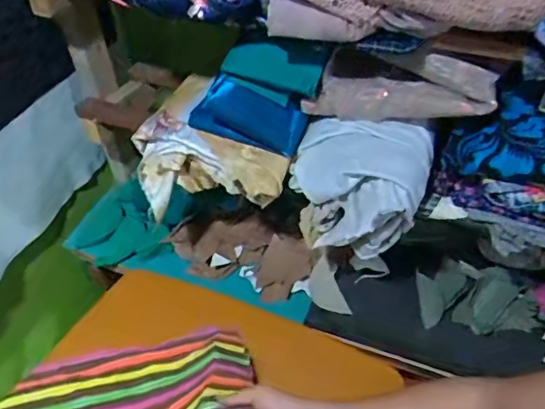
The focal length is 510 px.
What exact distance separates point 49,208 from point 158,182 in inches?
15.93

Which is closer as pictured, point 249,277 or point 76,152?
point 249,277

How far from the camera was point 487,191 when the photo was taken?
2.181ft

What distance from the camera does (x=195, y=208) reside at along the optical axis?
102.0cm

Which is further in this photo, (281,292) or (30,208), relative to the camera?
(30,208)

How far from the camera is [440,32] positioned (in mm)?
579

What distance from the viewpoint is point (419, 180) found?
26.47 inches

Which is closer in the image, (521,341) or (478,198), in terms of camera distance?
(478,198)

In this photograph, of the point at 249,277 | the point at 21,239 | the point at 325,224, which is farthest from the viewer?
the point at 21,239

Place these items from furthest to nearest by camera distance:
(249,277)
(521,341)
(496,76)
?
1. (249,277)
2. (521,341)
3. (496,76)

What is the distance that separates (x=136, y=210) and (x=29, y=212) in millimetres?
220

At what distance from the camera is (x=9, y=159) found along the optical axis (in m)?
1.005

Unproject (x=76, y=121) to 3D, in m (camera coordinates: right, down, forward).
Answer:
(-0.397, -0.169, 1.043)

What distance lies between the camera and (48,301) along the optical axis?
1063 millimetres

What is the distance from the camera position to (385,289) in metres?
0.915

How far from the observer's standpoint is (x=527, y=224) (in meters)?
0.669

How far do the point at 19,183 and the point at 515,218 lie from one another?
0.900 metres

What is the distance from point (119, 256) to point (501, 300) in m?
0.719

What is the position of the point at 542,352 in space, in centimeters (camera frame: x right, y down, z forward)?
(43.0, 23.5, 81.9)

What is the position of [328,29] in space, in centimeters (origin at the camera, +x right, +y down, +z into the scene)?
(6.5, -20.1, 59.2)

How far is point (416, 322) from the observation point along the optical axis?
862mm

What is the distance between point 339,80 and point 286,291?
40.6cm

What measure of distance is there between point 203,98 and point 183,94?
11.6 centimetres
